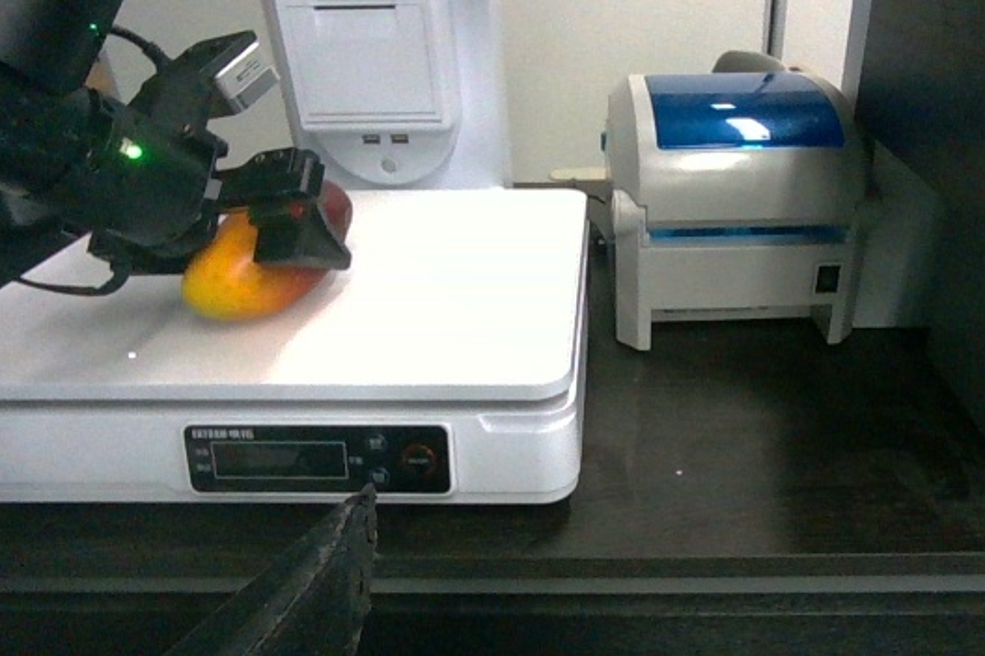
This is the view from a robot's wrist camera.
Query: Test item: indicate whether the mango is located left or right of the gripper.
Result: Left
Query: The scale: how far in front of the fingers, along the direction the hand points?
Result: ~8.7 in
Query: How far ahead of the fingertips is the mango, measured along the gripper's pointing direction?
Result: ~10.5 in
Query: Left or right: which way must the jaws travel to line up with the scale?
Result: Left
